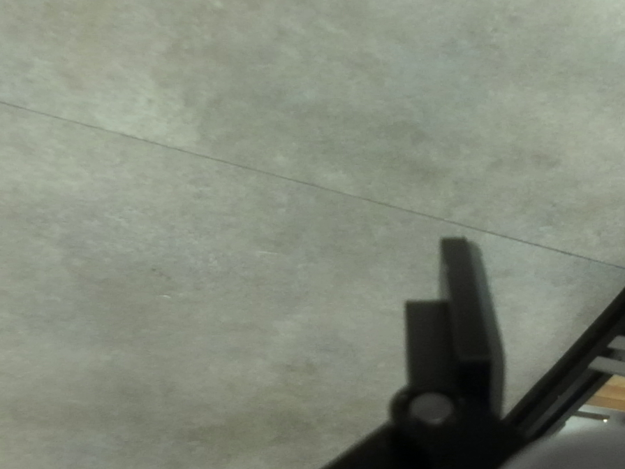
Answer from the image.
Prompt: dist the surface at (23, 295) to the surface at (267, 249)? Round it.
Response: Approximately 4 inches

Prompt: Please estimate how far the surface at (175, 307) lies from the surface at (344, 340). Round it.
Response: Approximately 3 inches

Prompt: Camera-to-surface at (267, 249) range? Round it.
Response: Approximately 13 inches

Prompt: Distance to the surface at (302, 106) exceeds distance to the surface at (411, 444) by how much? Round it.
Response: Approximately 7 inches

Prompt: Estimate the camera's range to the surface at (344, 340). Round it.
Response: Approximately 15 inches

Prompt: Is distance camera to the surface at (175, 307) smaller than 22 inches? Answer yes or no.
Response: Yes

Prompt: How far is the surface at (23, 295) from where the picture was taken? Round it.
Response: Approximately 14 inches

Prompt: I want to know how far the surface at (65, 92) is from the camera. Round it.
Response: Approximately 11 inches

